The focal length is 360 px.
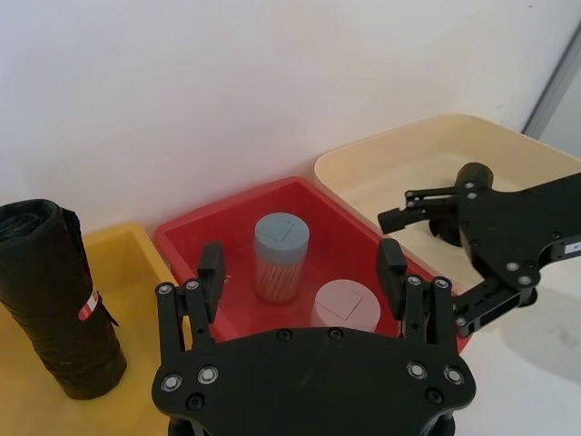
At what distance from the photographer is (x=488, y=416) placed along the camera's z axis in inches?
12.63

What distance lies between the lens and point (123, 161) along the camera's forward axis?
0.294 m

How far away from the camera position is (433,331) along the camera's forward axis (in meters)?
0.138

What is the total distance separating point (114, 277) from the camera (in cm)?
34.2

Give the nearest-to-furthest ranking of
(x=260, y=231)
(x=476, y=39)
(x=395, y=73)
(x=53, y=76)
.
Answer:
(x=53, y=76)
(x=260, y=231)
(x=395, y=73)
(x=476, y=39)

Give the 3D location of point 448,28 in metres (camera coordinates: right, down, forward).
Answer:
(0.209, -0.252, 0.468)

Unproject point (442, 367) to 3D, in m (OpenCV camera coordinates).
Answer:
(0.047, 0.045, 0.108)

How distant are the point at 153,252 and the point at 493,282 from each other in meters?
0.260

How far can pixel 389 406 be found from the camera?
9.8 cm

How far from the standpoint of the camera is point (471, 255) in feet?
0.687

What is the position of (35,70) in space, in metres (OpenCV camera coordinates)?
(-0.162, -0.095, 0.226)

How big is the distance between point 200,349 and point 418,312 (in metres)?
0.085

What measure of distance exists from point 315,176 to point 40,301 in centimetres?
30.2

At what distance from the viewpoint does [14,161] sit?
244 millimetres

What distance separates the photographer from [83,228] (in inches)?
11.89

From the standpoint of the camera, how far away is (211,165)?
1.166ft

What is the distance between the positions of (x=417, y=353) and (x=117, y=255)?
0.975ft

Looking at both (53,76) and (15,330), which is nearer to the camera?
(53,76)

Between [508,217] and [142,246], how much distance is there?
0.927 feet

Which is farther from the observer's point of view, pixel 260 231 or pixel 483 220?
pixel 260 231

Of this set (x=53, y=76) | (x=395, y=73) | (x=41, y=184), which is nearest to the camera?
(x=53, y=76)

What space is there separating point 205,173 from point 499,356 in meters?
0.360

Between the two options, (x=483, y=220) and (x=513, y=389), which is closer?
(x=483, y=220)
